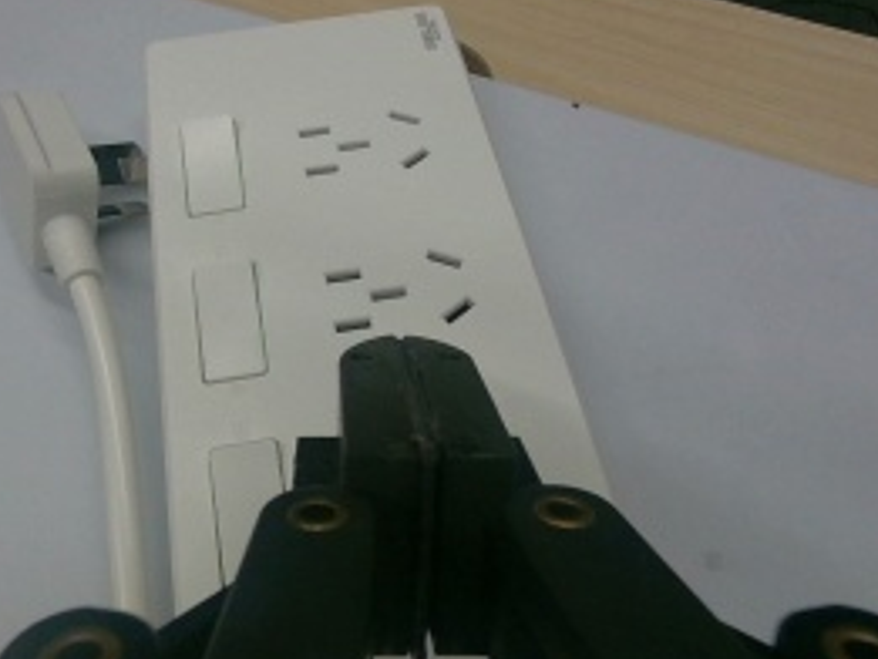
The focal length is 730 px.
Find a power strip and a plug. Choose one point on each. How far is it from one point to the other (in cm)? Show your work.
Power strip: at (338, 240), depth ≈ 16.9 cm
Plug: at (45, 173), depth ≈ 16.9 cm
Offset in the image plane ≈ 6.9 cm
Depth offset = 16.9 − 16.9 = 0.0 cm
Straight-line distance = √(offset in the image plane² + depth offset²) = √(6.9² + 0.0²) = 6.9 cm
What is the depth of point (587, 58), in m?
0.26
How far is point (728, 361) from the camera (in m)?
0.18
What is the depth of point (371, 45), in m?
0.20
